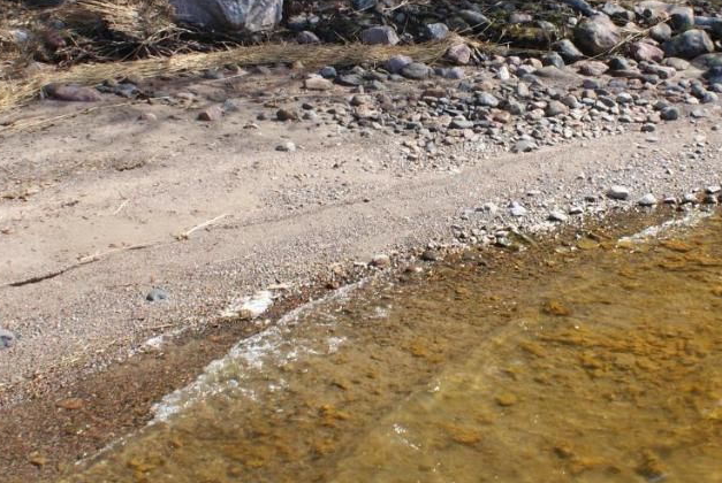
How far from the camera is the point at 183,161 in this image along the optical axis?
325 inches

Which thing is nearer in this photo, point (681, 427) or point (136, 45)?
point (681, 427)

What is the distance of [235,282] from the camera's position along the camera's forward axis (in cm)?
663

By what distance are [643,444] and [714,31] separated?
7707mm

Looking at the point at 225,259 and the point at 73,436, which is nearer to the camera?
the point at 73,436

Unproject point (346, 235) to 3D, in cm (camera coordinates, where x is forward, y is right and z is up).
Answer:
(719, -10, 5)

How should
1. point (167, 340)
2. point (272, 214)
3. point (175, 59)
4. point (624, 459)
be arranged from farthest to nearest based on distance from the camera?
point (175, 59) → point (272, 214) → point (167, 340) → point (624, 459)

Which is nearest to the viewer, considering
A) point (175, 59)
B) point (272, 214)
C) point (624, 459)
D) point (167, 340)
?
point (624, 459)

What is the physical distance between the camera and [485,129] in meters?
8.84

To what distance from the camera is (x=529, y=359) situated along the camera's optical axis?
5.65 metres

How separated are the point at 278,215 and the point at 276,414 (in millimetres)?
2457

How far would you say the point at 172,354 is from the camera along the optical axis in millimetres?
5859

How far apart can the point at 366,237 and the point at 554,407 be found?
2.37 metres

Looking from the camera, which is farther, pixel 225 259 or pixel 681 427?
pixel 225 259

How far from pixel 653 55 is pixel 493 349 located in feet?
20.1

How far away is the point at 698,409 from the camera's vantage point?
5.09m

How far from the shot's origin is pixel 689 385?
5.30 m

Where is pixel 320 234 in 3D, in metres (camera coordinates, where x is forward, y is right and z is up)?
(7.21, -0.28, 0.06)

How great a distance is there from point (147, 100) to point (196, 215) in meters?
2.62

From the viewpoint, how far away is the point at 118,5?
1150 cm

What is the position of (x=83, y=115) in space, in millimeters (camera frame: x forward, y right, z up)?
(9262, -2463, 1145)

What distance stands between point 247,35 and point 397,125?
3.40 meters

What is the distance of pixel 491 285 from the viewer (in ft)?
21.6
